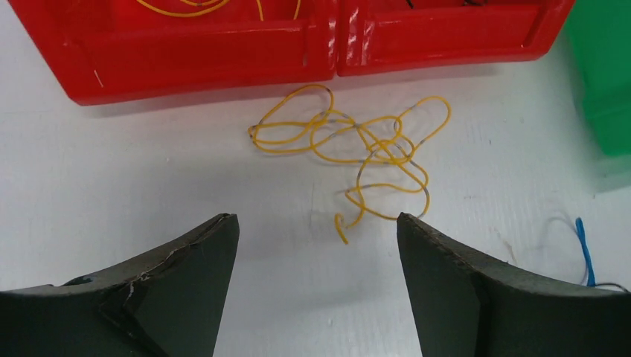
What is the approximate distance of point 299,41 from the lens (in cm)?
14.4

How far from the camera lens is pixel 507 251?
7.43 inches

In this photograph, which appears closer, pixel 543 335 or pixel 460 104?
pixel 543 335

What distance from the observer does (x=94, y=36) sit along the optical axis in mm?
131

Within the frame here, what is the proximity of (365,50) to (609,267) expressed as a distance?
201 millimetres

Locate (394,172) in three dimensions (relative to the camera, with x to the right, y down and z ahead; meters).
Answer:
(0.046, -0.005, 0.188)

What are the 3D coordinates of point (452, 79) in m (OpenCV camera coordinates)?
(0.086, -0.064, 0.202)

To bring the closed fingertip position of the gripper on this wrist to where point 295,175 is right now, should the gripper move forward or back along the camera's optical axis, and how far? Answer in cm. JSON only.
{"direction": "forward", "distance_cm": 3.1}

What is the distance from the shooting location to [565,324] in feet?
0.159

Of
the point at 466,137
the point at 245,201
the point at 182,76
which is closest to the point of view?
the point at 182,76

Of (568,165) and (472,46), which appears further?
(568,165)

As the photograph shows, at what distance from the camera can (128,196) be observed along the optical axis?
168 millimetres

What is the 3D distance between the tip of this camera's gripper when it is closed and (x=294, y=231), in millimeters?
29

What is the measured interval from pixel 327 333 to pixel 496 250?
0.360ft

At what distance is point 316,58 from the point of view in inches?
5.90

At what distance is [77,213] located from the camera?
6.47 inches

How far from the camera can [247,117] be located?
182mm

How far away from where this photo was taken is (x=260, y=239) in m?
0.173

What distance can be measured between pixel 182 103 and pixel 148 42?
0.047 m

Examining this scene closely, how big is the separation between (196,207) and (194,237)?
66 millimetres

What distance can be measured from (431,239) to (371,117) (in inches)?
4.04

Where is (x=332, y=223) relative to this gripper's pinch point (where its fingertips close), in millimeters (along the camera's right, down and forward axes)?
(11, 5, 29)

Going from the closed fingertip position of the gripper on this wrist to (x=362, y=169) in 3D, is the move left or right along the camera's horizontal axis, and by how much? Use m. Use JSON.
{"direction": "right", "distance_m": 0.029}

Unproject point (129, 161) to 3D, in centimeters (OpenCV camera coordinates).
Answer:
(-9.8, -1.0, 17.1)

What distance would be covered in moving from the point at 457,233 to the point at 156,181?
17.0cm

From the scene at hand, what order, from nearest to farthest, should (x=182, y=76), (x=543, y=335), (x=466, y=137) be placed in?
(x=543, y=335)
(x=182, y=76)
(x=466, y=137)

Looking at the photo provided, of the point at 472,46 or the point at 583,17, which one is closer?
the point at 472,46
